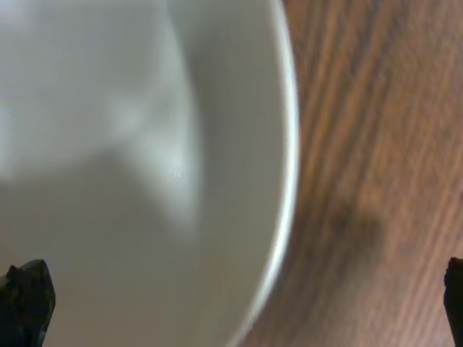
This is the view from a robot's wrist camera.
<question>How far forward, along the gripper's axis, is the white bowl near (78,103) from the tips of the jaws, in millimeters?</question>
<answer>61 millimeters</answer>
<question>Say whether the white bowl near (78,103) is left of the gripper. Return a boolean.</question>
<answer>true</answer>
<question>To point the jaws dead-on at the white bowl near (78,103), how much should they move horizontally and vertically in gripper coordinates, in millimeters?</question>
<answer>left 58 millimeters, then up 25 millimeters</answer>
